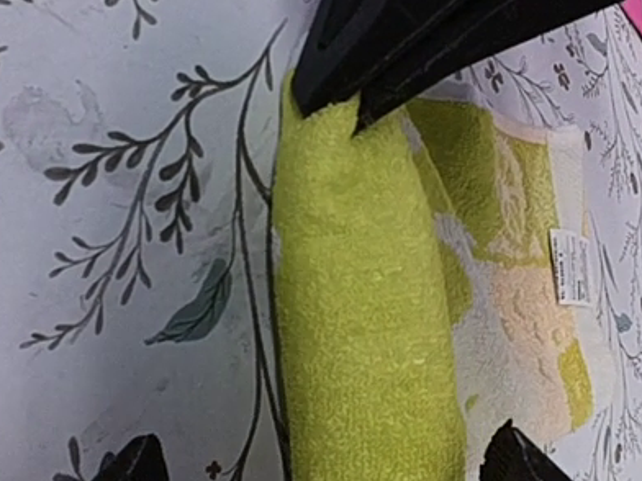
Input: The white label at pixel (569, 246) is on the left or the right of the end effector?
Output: right
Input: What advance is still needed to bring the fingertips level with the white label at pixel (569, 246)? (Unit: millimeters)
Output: 134
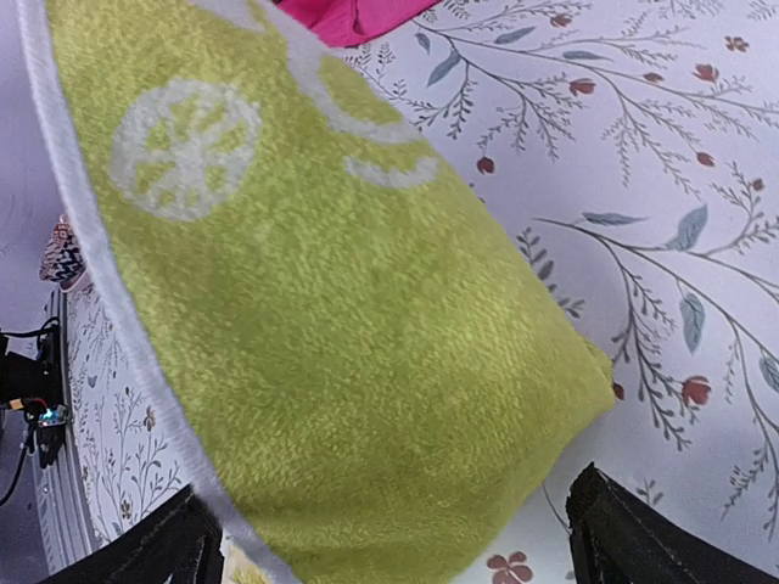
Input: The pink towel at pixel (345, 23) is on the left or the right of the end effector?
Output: left
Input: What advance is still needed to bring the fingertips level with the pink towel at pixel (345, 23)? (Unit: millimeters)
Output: 352
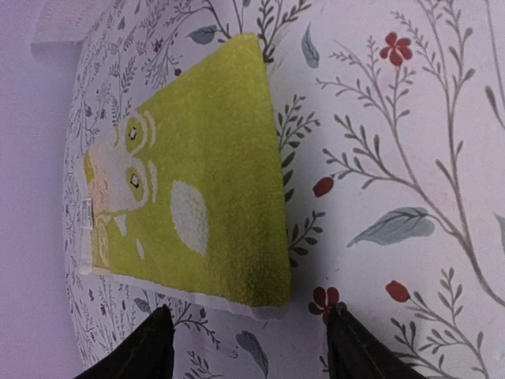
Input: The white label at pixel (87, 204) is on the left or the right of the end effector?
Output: left
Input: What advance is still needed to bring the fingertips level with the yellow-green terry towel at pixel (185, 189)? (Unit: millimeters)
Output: 59
